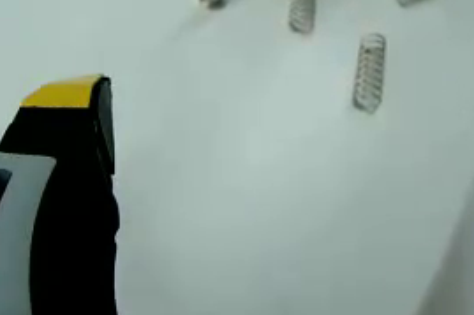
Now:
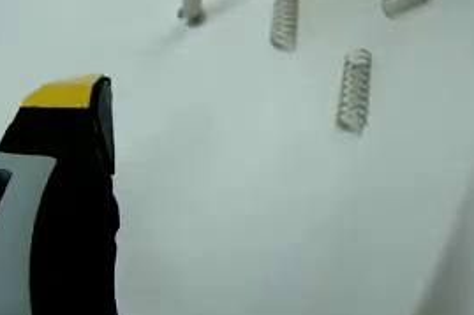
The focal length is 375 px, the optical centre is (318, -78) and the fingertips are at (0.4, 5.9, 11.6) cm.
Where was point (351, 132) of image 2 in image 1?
[365, 113]
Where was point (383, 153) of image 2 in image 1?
[395, 135]
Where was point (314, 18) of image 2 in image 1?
[331, 4]
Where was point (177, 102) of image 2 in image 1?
[195, 83]
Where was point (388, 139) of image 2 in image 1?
[400, 121]
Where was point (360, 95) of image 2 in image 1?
[375, 77]
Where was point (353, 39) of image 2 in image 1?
[368, 25]
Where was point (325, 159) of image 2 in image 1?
[338, 142]
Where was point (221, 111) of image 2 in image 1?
[238, 91]
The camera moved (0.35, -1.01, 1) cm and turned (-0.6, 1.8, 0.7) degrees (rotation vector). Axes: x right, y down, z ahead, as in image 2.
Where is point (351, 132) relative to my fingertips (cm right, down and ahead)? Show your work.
In image 1: (365, 113)
Lens distortion: too large to triangulate
Depth by eye ≈ 17.4 cm
Right of the camera ≈ 1.7 cm
Down from the camera ≈ 11.0 cm
From the fingertips = (right, down, depth) - fingertips = (1.7, 11.0, 17.4) - (0.4, 5.9, 11.6) = (1.3, 5.1, 5.8) cm
Between the fingers? no
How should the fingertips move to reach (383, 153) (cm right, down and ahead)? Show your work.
In image 1: (395, 135)
Lens distortion: too large to triangulate
Depth by eye ≈ 16.4 cm
Right of the camera ≈ 3.3 cm
Down from the camera ≈ 11.9 cm
From the fingertips = (right, down, depth) - fingertips = (3.3, 11.9, 16.4) - (0.4, 5.9, 11.6) = (2.9, 6.0, 4.8) cm
Between the fingers? no
